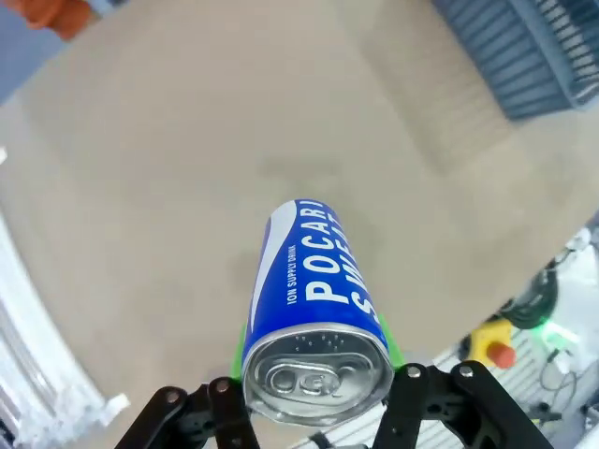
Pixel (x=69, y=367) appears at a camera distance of 338 mm.
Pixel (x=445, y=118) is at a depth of 366 mm.
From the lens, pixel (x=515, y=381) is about 559 mm away.
